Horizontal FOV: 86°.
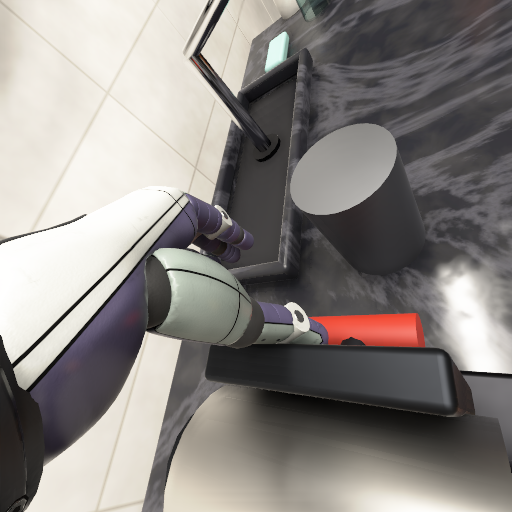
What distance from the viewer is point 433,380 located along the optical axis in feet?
0.308

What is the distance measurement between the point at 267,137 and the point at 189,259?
478mm

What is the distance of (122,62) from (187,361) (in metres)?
0.582

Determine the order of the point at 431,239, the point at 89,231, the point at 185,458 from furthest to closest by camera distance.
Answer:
the point at 431,239 → the point at 185,458 → the point at 89,231

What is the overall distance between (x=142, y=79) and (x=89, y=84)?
0.423ft

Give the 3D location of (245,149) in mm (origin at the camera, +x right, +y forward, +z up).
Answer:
(-22, 578, 223)

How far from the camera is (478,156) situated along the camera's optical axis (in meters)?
0.292

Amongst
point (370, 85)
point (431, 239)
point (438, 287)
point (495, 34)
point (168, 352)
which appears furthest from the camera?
point (168, 352)

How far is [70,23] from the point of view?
18.73 inches

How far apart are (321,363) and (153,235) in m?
0.087

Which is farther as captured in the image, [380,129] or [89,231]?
[380,129]

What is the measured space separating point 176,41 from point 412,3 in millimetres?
520

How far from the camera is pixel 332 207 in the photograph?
21.4 centimetres

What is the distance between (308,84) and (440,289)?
43.4cm

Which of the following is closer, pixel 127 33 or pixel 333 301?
pixel 333 301

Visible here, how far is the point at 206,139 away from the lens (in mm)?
712

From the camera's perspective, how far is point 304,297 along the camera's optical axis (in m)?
0.347

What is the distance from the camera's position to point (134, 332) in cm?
6.8

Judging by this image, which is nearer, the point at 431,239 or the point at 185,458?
the point at 185,458

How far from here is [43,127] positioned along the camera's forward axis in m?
0.417

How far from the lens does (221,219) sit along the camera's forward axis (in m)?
0.162

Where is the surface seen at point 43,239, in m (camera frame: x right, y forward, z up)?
(-0.049, 0.063, 0.004)

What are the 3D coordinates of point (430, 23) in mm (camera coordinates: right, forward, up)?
(262, 414, 349)
